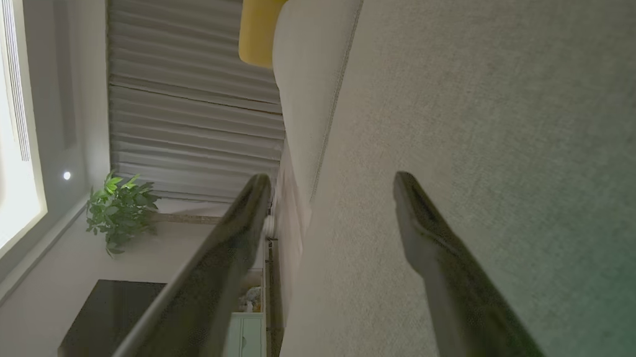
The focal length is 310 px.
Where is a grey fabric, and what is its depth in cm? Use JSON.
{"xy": [532, 89], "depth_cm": 12.6}
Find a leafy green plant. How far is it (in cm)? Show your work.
Pixel: (121, 206)
Edges: (100, 232), (152, 185)
Apparent span = sqrt((152 - 100)^2 + (232 - 185)^2) = 70 px
Actual span: about 68.9 cm
Distance = focal length * actual span / apparent span = 310 * 68.9 / 70 = 305.1 cm
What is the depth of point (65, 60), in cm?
296.2
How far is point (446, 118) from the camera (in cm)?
17.2
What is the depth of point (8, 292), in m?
2.355
